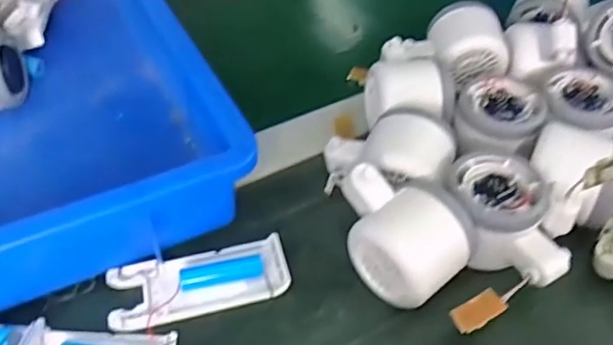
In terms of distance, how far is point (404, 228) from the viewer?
12.43 inches

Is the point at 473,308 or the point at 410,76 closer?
the point at 473,308

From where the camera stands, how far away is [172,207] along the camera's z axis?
327 mm

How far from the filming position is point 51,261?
0.357 meters

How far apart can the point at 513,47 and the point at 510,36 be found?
0.39 inches

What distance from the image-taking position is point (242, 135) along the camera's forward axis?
343 mm

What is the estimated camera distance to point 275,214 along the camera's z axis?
1.277 feet

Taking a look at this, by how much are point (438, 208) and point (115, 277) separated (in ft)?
0.642

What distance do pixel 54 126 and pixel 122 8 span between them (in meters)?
0.162

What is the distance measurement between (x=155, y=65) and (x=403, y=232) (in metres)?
0.285

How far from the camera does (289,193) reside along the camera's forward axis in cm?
39.8

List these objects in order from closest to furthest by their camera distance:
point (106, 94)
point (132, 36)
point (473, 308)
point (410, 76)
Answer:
point (473, 308)
point (410, 76)
point (106, 94)
point (132, 36)

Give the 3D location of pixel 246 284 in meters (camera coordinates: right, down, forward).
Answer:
(-0.037, 0.069, 0.355)

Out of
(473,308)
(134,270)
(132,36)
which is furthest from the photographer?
(132,36)

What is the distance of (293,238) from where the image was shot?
0.378 m

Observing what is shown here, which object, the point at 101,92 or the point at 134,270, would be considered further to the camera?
the point at 101,92

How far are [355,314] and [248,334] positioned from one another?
0.209ft

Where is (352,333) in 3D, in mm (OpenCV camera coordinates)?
(27, 94, 335)

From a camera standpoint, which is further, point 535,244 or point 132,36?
point 132,36

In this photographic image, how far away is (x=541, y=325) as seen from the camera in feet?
1.098

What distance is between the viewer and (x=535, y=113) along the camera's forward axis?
0.388 meters

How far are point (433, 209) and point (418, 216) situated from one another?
1.1 cm

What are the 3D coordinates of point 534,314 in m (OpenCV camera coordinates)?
(0.133, 0.083, 0.338)
